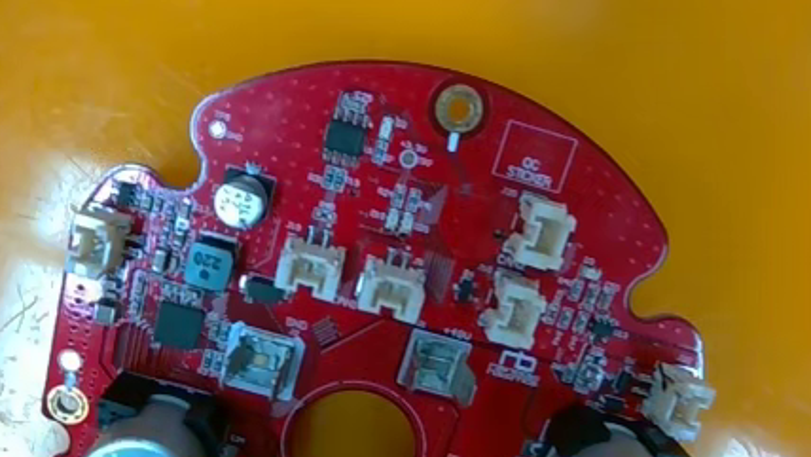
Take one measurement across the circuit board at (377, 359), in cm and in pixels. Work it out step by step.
True size ≈ 7.1 cm
Opposite edges: (82, 212), (540, 441)
Apparent size = √((540 - 82)² + (441 - 212)²) = 512 px
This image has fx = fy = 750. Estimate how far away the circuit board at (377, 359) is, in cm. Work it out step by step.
Distance = focal length × true size / apparent size = 750 × 7.1 / 512 = 10.4 cm
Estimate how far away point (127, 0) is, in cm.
10.6
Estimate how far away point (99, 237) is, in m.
0.10
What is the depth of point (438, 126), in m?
0.10
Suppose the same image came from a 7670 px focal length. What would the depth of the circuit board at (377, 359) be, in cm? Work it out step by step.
Distance = focal length × true size / apparent size = 7670 × 7.1 / 512 = 106.4 cm
